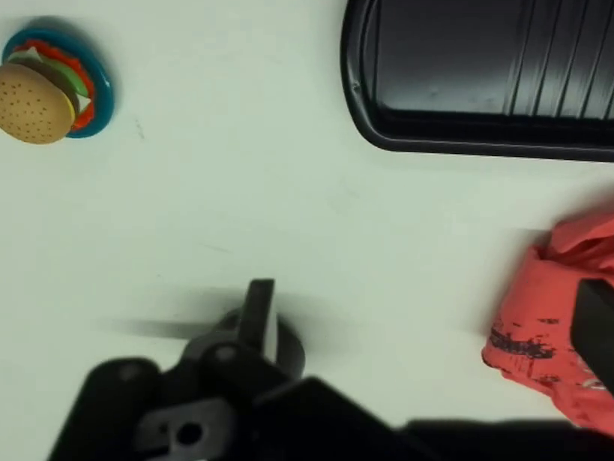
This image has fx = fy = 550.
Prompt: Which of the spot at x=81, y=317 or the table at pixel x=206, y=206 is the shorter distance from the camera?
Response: table at pixel x=206, y=206

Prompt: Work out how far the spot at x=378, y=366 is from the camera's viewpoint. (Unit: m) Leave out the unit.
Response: 0.613

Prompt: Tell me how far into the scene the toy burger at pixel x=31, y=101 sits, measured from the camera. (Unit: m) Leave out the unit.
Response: 0.420

